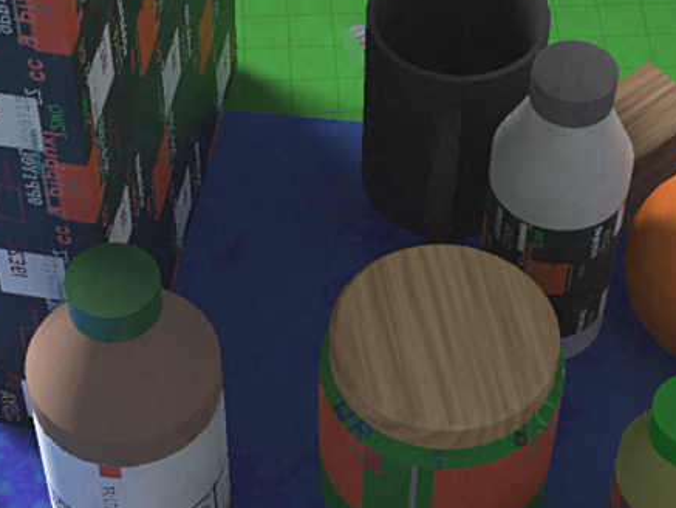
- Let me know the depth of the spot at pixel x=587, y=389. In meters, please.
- I'd say 0.740 m.
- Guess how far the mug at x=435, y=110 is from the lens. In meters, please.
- Estimated at 0.727 m.
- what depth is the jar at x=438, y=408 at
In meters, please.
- Close to 0.617 m.
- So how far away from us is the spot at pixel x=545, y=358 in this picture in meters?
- Somewhere near 0.630 m.
